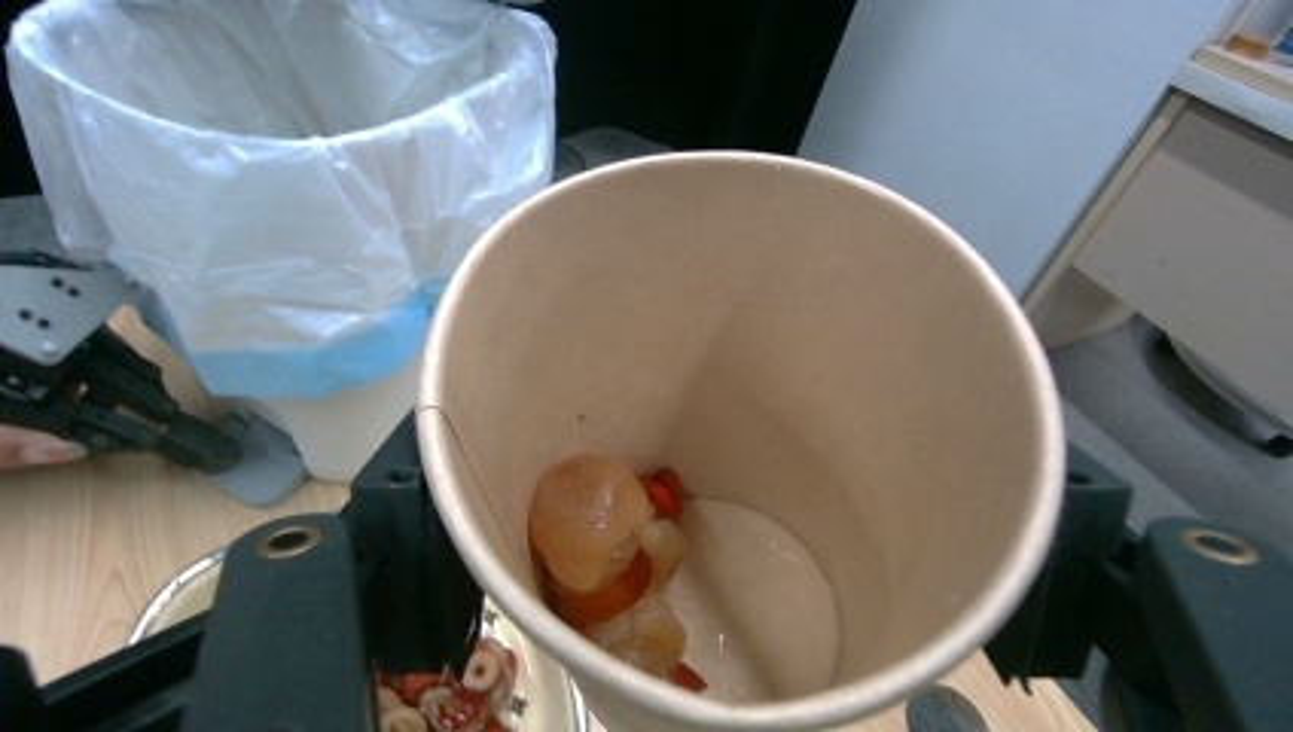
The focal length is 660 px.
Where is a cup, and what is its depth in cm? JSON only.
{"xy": [733, 459], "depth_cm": 16.2}
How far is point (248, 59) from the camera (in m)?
0.38
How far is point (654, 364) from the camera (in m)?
0.14
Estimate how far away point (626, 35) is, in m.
1.62
